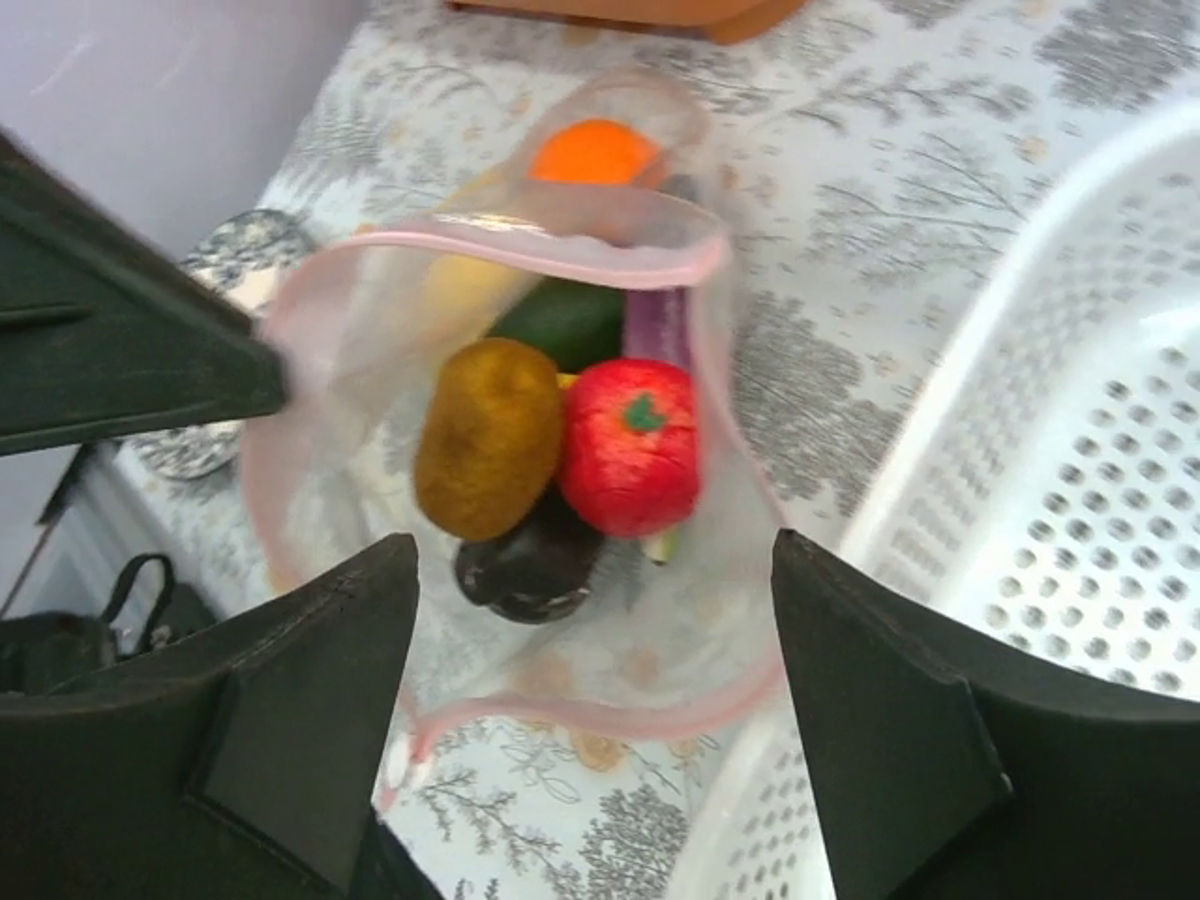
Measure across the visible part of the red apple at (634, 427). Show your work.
Physical size ≈ 6.2 cm
Edge pixels: (623, 537), (642, 358)
Apparent size = √((642 - 623)² + (537 - 358)²) = 180 px
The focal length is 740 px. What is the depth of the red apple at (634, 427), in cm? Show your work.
Depth = focal length × physical size / apparent size = 740 × 6.2 / 180 = 25.5 cm
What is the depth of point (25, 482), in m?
0.633
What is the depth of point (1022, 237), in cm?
22.2
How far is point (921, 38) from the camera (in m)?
0.352
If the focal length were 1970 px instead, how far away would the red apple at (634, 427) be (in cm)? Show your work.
Depth = focal length × physical size / apparent size = 1970 × 6.2 / 180 = 67.9 cm
